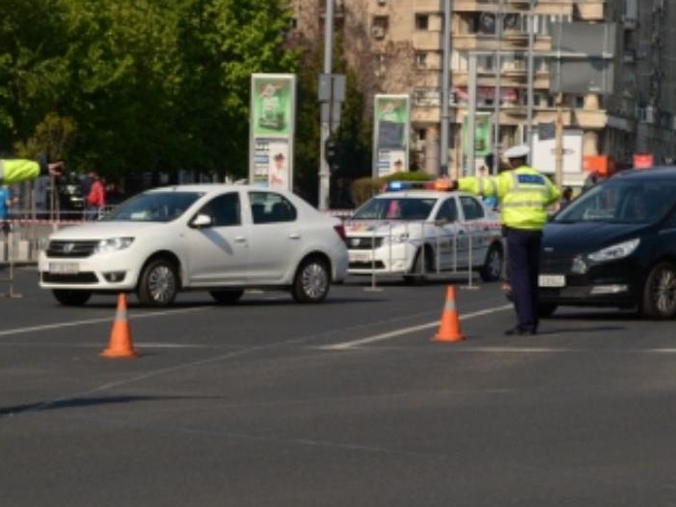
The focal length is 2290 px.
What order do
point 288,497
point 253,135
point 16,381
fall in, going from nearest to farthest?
point 288,497
point 16,381
point 253,135

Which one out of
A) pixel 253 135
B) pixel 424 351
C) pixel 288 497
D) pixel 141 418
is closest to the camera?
pixel 288 497

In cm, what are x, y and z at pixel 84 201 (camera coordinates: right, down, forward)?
(-739, -153, 6681)

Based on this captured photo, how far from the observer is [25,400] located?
1475 centimetres

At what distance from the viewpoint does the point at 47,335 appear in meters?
22.1

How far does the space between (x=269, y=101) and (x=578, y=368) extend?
33.2 m

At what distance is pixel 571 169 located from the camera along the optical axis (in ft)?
241

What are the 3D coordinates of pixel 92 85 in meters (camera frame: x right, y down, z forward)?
(-8.48, -5.80, 79.15)

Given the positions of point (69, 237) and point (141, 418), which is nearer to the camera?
point (141, 418)

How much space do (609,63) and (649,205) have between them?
130ft

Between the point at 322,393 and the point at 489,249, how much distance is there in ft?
77.4

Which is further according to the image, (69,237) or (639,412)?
(69,237)

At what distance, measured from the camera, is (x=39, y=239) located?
158 feet

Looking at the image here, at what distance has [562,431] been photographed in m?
12.9

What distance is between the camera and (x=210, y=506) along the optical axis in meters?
9.85

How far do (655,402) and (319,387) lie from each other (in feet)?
8.12

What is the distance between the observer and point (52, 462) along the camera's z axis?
37.3ft

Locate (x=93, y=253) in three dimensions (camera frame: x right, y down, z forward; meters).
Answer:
(-2.91, 0.00, 27.30)

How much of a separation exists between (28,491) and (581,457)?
9.87 feet

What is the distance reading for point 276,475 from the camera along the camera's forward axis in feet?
35.8

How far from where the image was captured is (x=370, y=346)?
67.5ft

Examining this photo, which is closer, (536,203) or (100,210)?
(536,203)

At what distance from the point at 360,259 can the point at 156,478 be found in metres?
26.1
